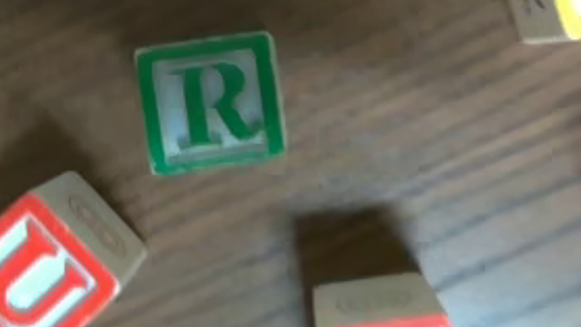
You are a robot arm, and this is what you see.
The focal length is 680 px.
With the gripper opened to 1 centimeter, will the green-marked cube seen at (213, 113) fit between the fingers? Write 1 for yes and 0 for no.
Answer:
0
how far away is the green-marked cube seen at (213, 113) from the camera in this shot
A rough figure will do.
Answer:
~15 centimeters
